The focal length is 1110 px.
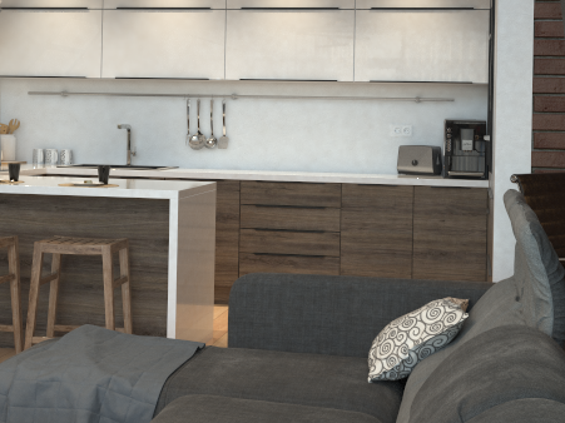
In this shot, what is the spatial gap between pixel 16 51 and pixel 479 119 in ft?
10.4

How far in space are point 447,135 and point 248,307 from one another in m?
3.34

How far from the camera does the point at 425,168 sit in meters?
7.25

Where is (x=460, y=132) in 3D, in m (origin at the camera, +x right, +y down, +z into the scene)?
(1.11, -0.50, 6.93)

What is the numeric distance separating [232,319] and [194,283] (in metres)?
1.76

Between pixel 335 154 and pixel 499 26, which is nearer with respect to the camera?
pixel 499 26

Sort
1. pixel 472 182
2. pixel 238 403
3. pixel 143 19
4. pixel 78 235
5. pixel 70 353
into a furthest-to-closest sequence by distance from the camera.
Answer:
pixel 143 19, pixel 472 182, pixel 78 235, pixel 70 353, pixel 238 403

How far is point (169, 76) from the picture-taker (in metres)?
7.39

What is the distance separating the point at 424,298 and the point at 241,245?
133 inches

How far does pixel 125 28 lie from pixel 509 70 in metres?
3.25

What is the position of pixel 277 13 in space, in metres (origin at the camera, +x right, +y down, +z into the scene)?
(-0.03, -1.31, 7.24)

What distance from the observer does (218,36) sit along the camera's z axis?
24.0ft

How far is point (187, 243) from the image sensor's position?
5.50 metres

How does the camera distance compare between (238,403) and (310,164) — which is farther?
(310,164)

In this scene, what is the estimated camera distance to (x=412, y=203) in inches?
273

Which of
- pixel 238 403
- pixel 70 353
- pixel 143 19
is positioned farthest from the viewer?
pixel 143 19

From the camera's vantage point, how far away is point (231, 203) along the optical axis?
712 cm

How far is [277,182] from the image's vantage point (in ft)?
23.1

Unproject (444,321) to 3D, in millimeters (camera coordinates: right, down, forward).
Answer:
(494, 332, 3463)

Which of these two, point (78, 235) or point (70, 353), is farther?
point (78, 235)

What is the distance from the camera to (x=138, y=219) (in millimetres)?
5570

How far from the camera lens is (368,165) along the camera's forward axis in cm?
753

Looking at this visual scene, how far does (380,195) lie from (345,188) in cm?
22
